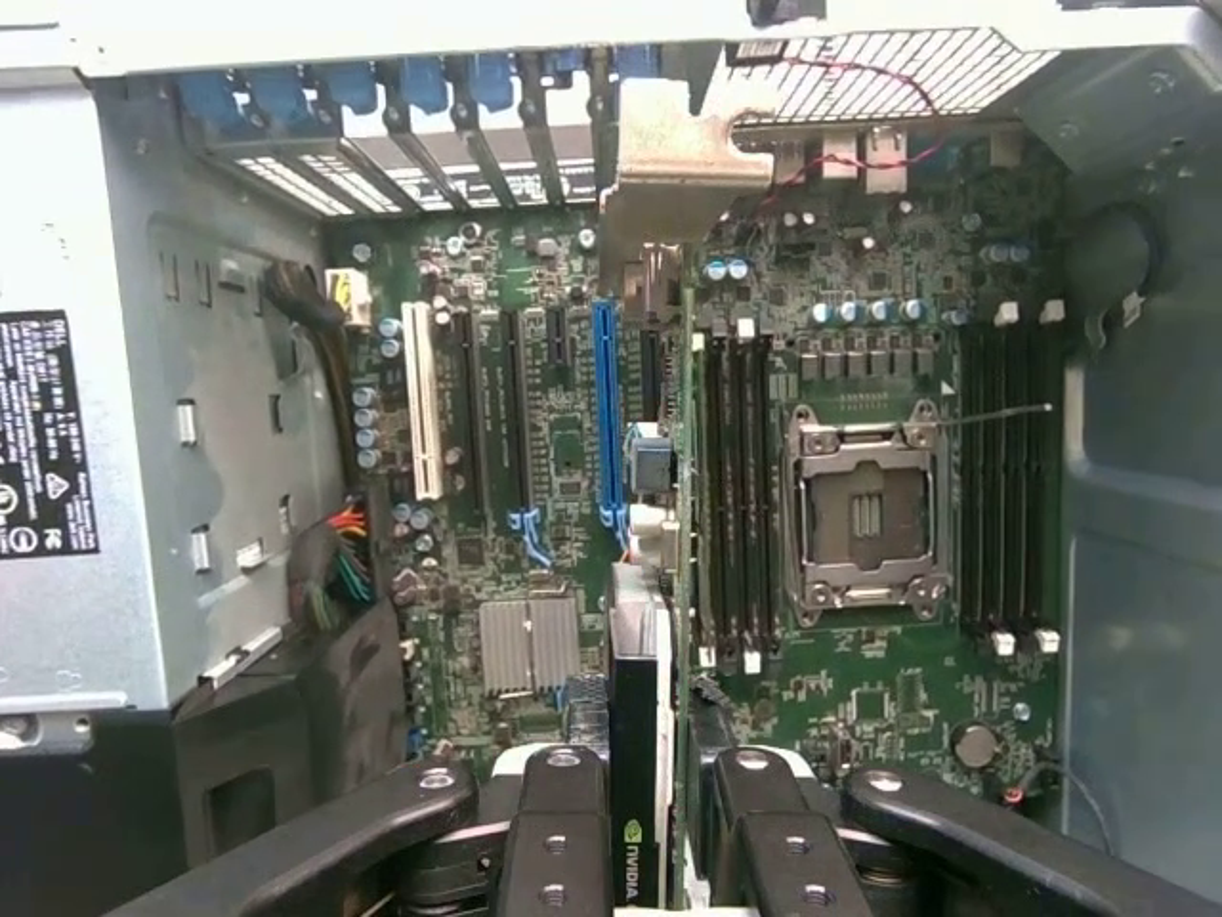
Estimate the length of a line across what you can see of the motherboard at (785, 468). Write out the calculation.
Real size ≈ 31.0 cm
Opposite edges: (379, 477), (1059, 462)
Size in the image = √((1059 − 379)² + (477 − 462)²) = 680 px
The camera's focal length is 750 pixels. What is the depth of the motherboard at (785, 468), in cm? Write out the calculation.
Depth = focal length × real size ÷ size in the image = 750 × 31.0 ÷ 680 = 34.2 cm
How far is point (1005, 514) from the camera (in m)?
0.343
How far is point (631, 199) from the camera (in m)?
0.119
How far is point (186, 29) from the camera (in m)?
0.180
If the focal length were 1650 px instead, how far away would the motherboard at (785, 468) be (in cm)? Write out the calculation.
Depth = focal length × real size ÷ size in the image = 1650 × 31.0 ÷ 680 = 75.2 cm
